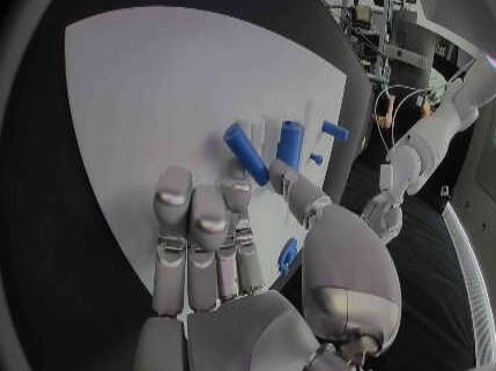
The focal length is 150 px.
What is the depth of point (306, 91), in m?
0.171
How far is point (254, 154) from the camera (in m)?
0.121
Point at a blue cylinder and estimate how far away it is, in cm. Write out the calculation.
Position in the image: (289, 148)
Edges: (279, 142), (301, 146)
Span in pixels = sqrt((301 - 279)**2 + (146 - 142)**2) = 22 px
Actual span ~ 2.2 cm
Depth = focal length * actual span / span in pixels = 150 * 2.2 / 22 = 15.0 cm
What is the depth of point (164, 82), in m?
0.068
